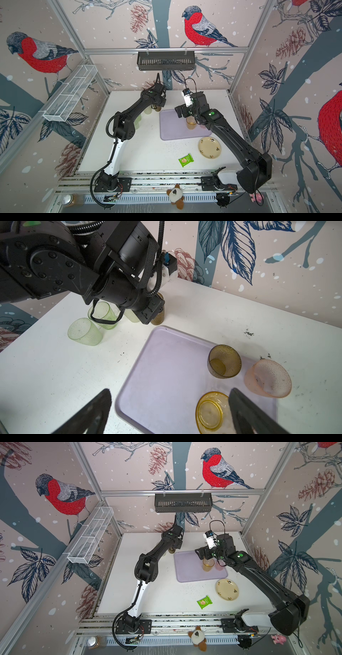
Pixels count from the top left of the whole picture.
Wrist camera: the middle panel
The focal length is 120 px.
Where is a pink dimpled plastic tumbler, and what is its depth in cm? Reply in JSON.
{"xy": [268, 379], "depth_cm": 30.6}
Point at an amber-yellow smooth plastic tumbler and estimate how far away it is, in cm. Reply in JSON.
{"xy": [210, 412], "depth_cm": 30.1}
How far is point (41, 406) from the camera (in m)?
0.346
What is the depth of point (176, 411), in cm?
30.9
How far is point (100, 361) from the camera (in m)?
0.395
